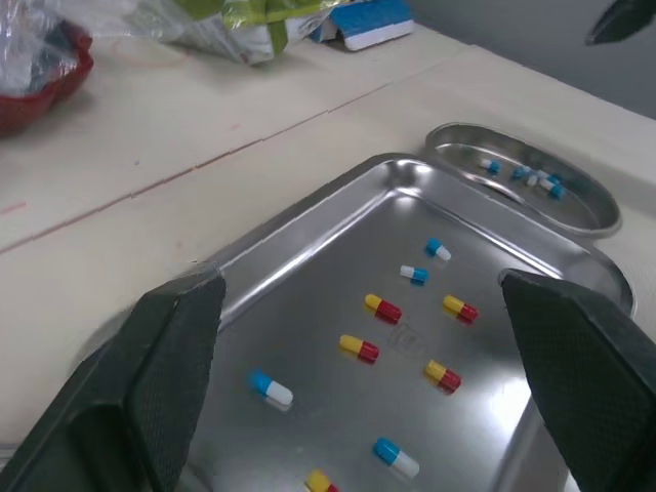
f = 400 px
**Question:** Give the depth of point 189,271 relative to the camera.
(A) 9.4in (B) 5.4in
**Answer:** A

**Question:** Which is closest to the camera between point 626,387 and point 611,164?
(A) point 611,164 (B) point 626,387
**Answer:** B

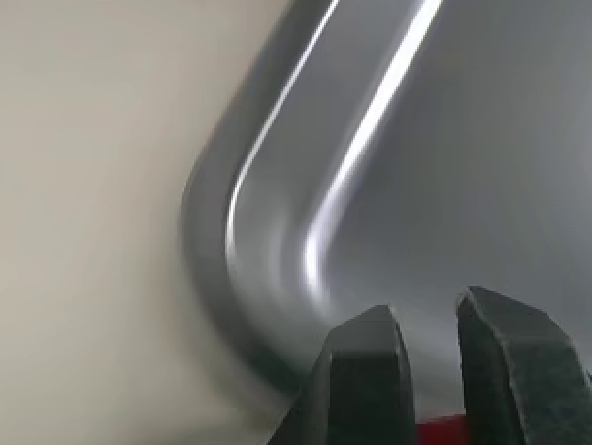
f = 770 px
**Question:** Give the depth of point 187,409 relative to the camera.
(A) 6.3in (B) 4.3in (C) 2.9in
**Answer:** A

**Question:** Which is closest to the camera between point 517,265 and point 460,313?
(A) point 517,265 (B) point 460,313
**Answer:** B

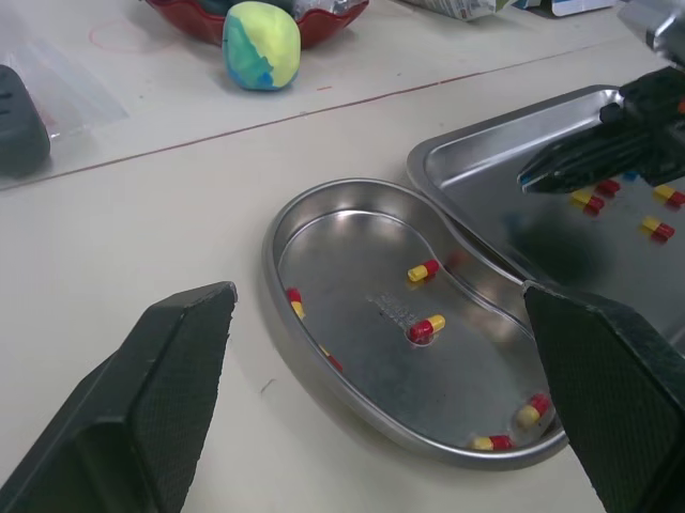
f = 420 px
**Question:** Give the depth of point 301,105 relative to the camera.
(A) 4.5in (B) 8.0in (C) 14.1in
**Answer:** C

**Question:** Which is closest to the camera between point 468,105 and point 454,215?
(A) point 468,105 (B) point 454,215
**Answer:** B

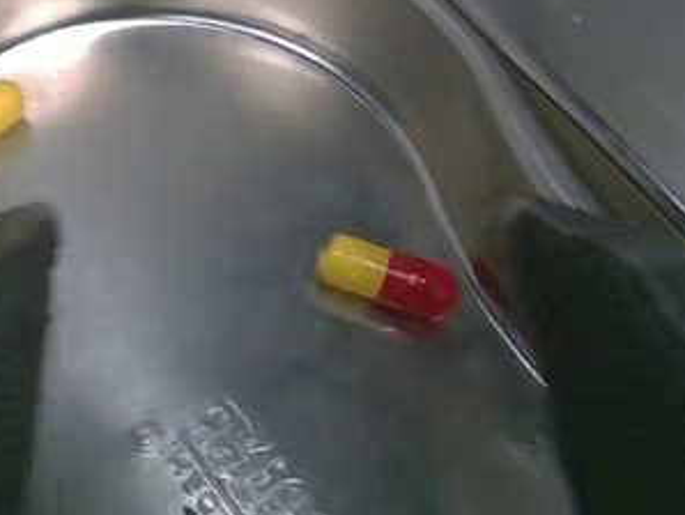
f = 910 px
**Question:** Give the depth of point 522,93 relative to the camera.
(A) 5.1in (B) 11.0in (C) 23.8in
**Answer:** A

